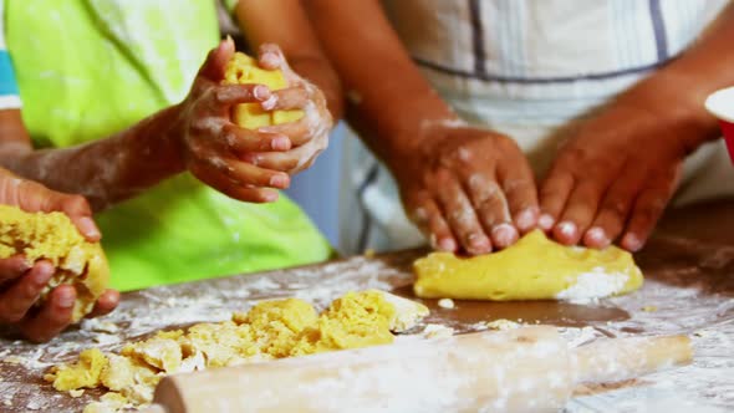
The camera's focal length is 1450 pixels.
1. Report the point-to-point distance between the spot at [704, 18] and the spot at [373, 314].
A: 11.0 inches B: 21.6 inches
B
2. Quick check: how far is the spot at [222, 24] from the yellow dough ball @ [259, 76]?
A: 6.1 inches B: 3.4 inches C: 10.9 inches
C
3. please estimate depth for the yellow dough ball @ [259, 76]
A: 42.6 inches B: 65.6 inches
A
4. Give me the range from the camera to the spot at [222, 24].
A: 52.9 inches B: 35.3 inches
A
